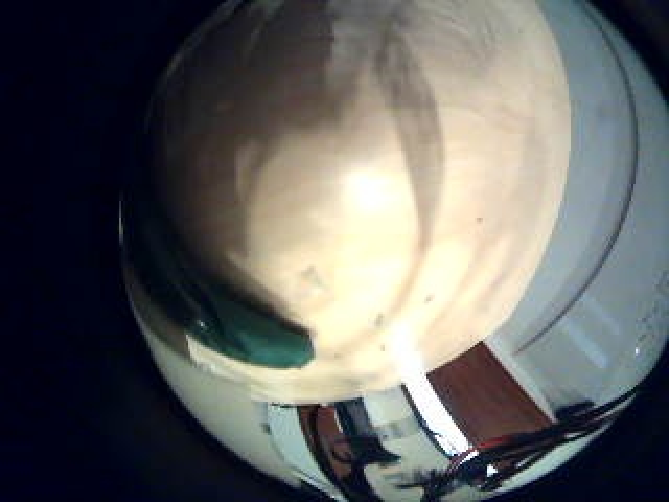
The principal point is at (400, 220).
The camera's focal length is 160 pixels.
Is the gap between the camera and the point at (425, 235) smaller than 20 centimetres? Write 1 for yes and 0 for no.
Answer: 1
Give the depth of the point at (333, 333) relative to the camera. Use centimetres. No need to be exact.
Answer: That's 7 centimetres.
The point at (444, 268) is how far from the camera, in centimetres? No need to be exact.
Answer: Around 8 centimetres.
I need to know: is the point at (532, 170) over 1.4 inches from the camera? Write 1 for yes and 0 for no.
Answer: 1
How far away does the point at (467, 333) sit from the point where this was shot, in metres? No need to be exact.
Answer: About 0.16 metres from the camera.
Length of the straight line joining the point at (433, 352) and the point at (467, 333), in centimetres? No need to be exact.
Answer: About 5 centimetres apart.
